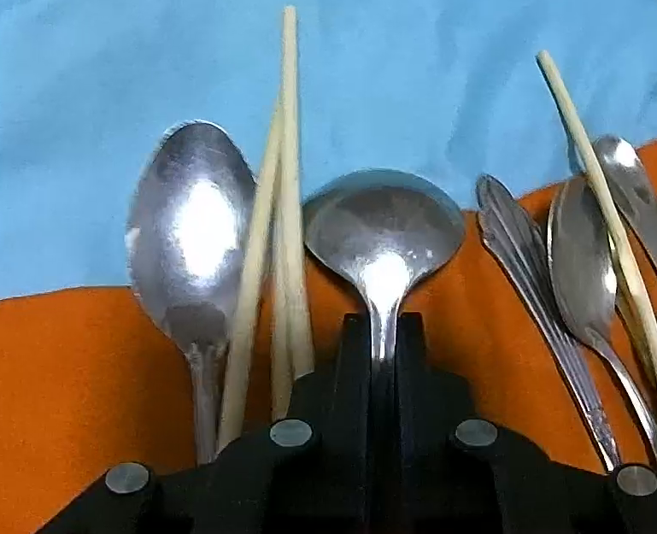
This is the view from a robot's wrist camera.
Between the spot at pixel <488, 49> and the fork handle at <512, 237>, the distance is 7cm.
The oval spoon at <189, 218> lies at roughly 13cm from the camera.
The camera's distance to the fork handle at <512, 237> comes out to 14cm.
As far as I can tell, the round soup spoon at <384, 221> is 13cm from the camera.
